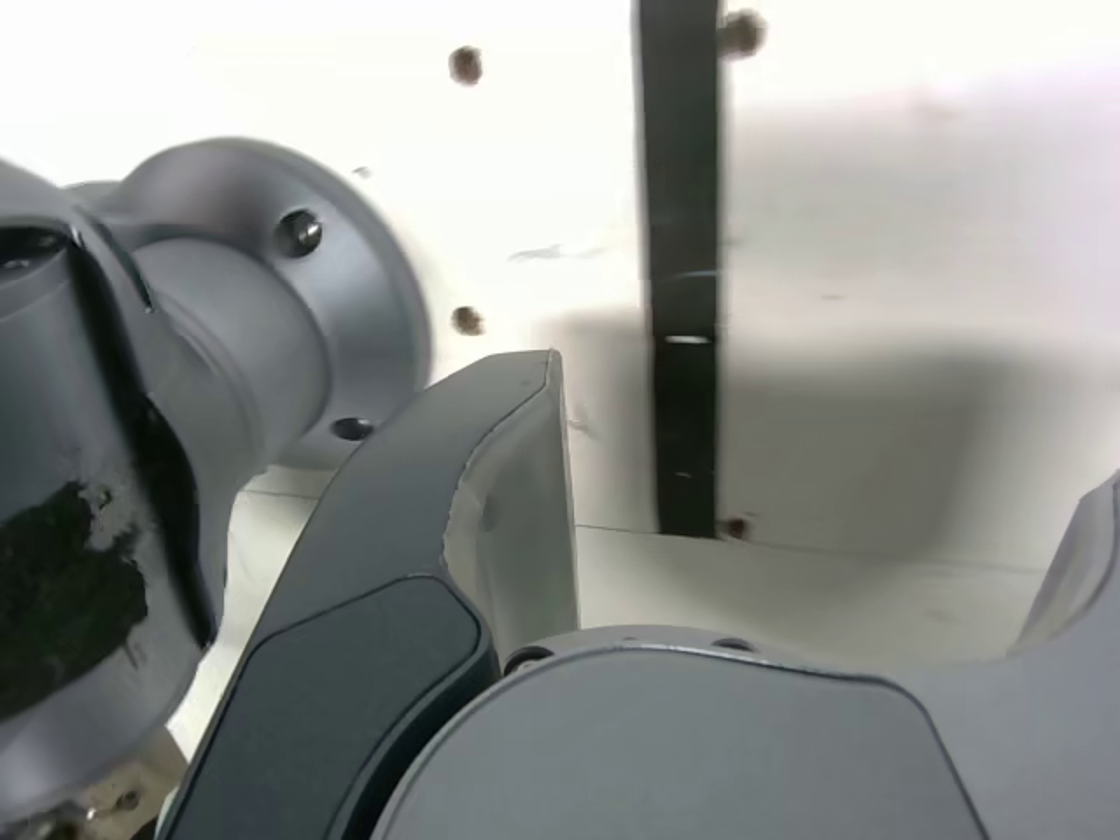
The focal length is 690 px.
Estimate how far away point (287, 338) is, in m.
0.176
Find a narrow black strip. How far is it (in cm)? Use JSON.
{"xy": [678, 30], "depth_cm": 14.8}
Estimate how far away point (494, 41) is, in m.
0.158
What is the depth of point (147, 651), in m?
0.140
